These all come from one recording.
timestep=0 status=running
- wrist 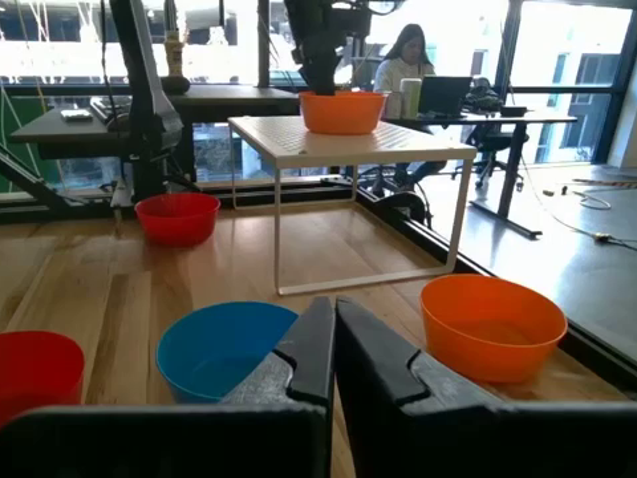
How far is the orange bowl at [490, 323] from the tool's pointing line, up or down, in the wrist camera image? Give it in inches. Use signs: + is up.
-6.4
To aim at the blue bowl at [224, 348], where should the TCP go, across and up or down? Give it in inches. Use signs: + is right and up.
[-2.9, -6.3]
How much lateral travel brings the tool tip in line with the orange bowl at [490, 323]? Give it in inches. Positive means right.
+6.8
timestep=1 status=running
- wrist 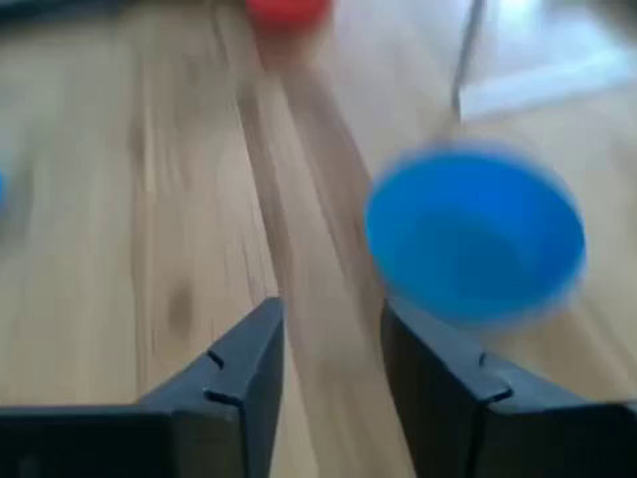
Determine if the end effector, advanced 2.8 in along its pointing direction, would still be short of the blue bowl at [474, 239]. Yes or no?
yes
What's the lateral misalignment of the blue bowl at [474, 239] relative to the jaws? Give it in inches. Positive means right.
+4.2
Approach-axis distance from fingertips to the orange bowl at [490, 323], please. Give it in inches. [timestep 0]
10.7
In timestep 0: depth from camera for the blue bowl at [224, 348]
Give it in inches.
14.8
